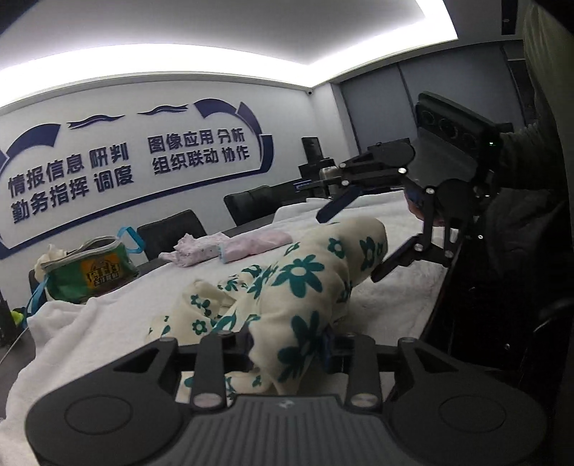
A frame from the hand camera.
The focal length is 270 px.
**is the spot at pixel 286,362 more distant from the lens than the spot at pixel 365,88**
no

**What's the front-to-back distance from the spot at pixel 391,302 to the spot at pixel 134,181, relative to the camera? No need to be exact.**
2181 mm behind.

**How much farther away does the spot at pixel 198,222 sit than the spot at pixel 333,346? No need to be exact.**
By about 1821 mm.

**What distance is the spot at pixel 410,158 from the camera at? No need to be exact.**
Estimated at 231 mm.

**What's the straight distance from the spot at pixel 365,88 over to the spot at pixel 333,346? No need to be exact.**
That's roughly 4973 mm.

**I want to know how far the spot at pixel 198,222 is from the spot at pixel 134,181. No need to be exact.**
Just about 1199 mm.

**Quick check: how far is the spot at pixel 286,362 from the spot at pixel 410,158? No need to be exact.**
Looks like 223 mm.

